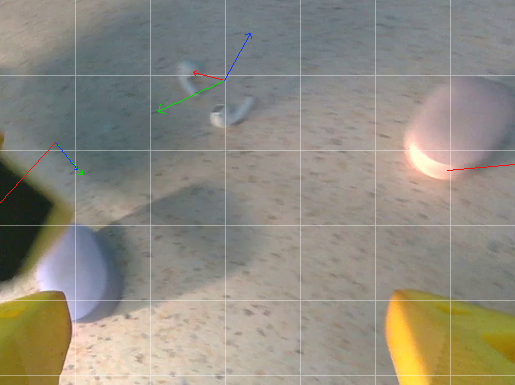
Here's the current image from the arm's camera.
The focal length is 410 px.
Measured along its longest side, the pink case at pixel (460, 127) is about 6.3 cm.
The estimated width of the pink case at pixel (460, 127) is 4.3 cm.
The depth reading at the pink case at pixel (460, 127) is 20.8 cm.
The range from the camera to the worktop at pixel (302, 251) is 22.4 cm.
